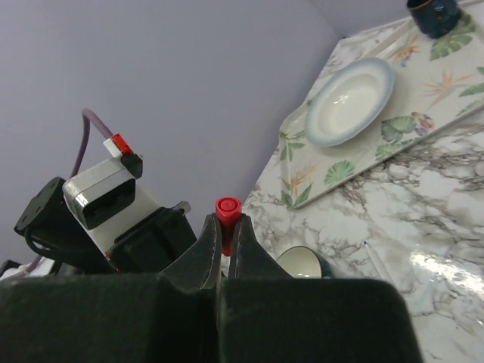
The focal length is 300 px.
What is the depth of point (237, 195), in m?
0.844
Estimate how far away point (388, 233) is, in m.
0.452
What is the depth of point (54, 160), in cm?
64.4
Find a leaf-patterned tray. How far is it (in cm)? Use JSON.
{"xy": [439, 73], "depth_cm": 50.6}
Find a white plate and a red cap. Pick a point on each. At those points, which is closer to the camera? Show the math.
White plate: pixel (350, 101), depth ≈ 63.3 cm
Red cap: pixel (228, 207), depth ≈ 13.7 cm
Depths: 13.7 < 63.3
Answer: red cap
